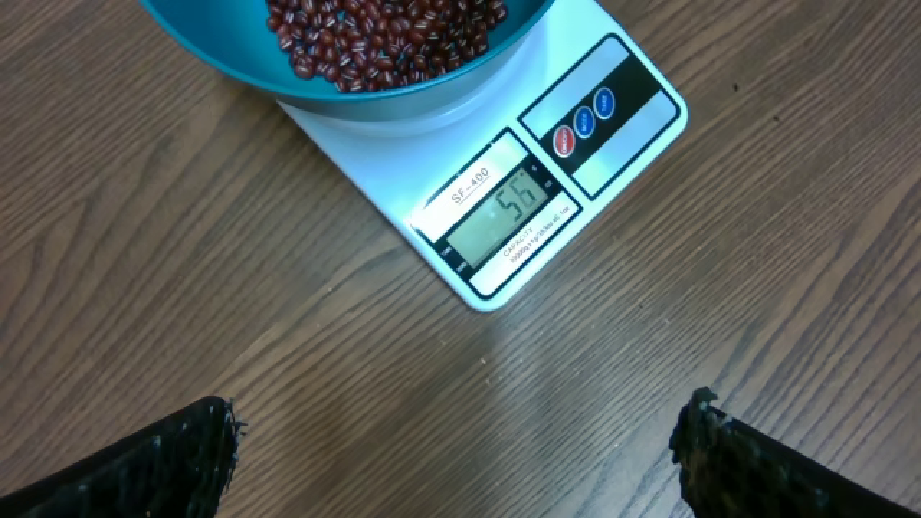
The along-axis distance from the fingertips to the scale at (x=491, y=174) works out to 152 millimetres.
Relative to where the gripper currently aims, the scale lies 14 millimetres right and 10 millimetres up.
